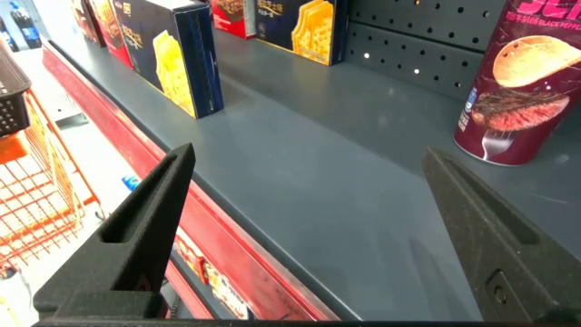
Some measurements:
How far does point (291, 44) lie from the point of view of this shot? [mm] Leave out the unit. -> 463
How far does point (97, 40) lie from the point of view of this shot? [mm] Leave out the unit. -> 478
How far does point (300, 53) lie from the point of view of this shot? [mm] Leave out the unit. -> 460
